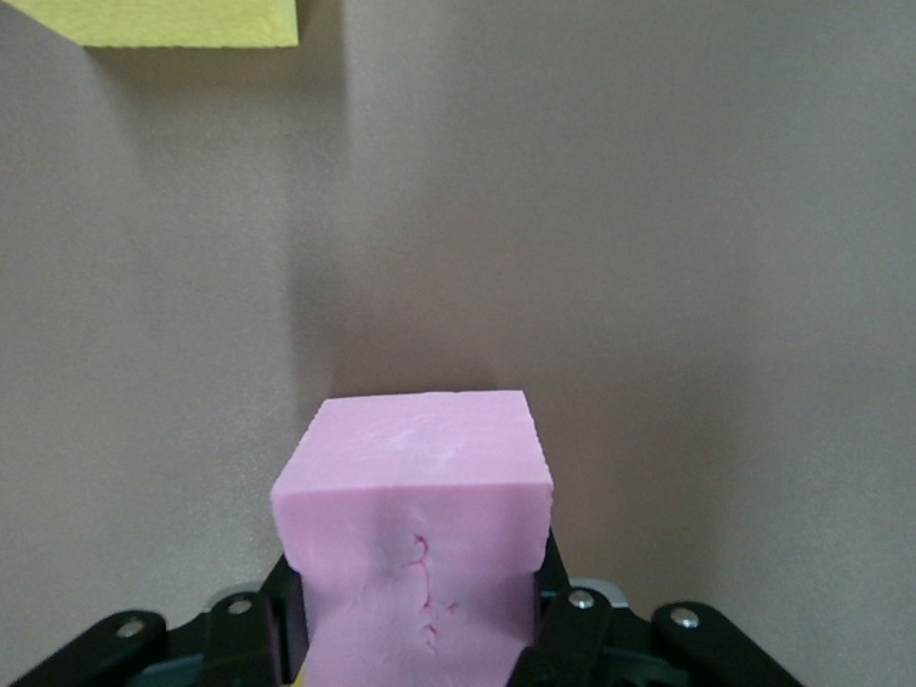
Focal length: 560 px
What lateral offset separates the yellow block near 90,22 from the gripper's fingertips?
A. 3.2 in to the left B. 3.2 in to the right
A. 3.2 in to the left

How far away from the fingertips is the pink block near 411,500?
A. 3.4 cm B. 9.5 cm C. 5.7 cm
C. 5.7 cm

